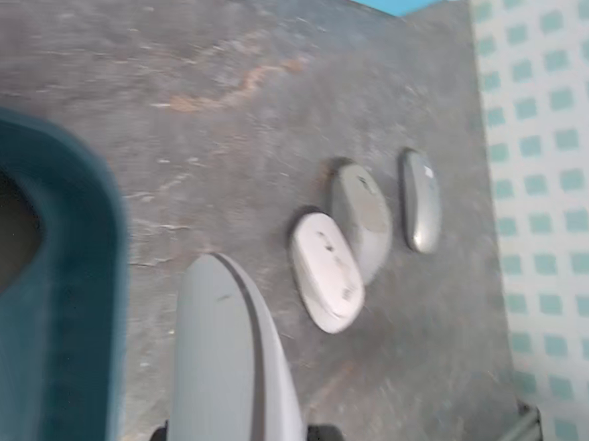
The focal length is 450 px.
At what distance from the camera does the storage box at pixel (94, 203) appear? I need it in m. 0.21 m
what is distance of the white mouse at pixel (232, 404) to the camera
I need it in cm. 8 cm
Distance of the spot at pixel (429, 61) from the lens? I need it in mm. 632 mm
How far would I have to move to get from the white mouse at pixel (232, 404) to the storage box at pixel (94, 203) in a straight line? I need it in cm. 17 cm
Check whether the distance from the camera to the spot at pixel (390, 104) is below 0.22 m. no
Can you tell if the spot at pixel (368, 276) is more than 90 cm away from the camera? no
